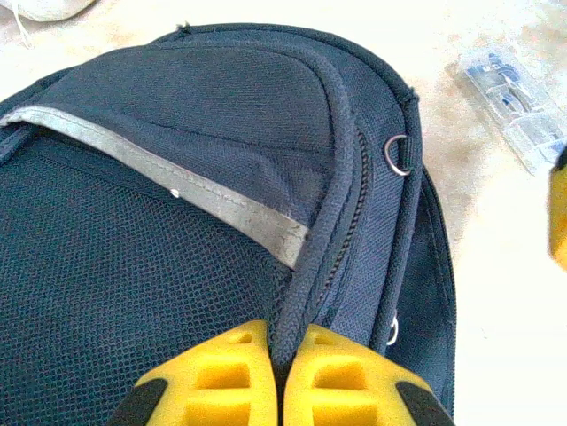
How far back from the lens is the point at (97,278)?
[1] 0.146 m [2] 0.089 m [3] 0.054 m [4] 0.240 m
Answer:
1
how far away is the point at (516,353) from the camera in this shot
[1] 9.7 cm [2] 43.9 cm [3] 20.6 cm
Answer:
3
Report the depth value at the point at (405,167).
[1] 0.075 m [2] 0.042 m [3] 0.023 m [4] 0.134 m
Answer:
4
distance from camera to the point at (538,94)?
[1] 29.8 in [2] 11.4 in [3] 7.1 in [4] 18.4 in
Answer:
2
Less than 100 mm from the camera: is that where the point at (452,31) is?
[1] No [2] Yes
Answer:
1
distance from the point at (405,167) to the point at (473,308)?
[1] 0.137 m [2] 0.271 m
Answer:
1
